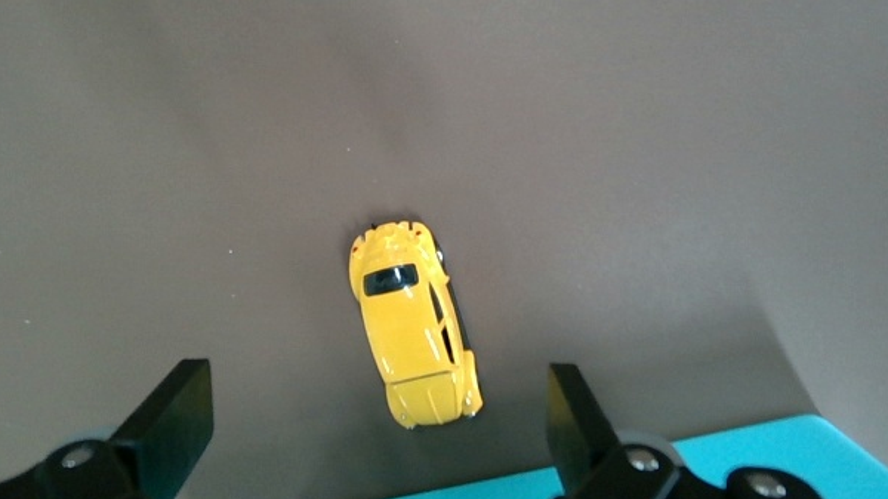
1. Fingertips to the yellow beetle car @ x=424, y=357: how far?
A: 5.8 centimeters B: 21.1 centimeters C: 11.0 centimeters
C: 11.0 centimeters
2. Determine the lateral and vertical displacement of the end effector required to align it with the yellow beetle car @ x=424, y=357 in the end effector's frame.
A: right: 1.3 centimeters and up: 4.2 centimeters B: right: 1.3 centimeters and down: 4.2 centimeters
B: right: 1.3 centimeters and down: 4.2 centimeters
